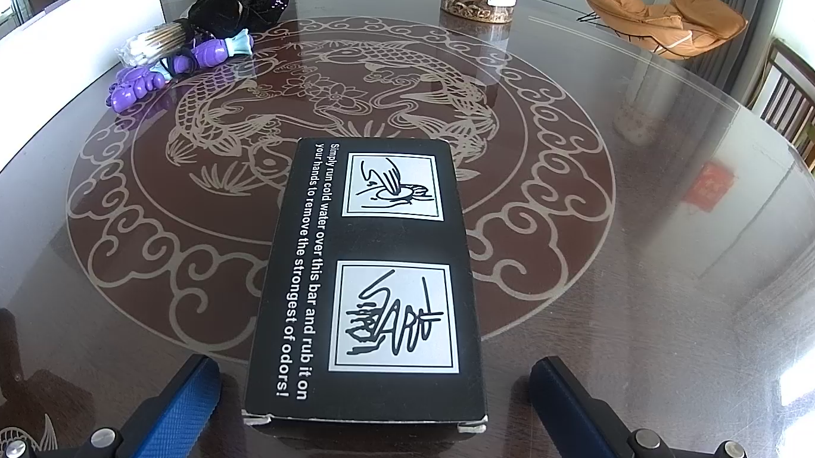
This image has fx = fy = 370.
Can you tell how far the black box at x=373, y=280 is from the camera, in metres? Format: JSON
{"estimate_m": 0.094}
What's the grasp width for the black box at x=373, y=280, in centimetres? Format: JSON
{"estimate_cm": 5.4}
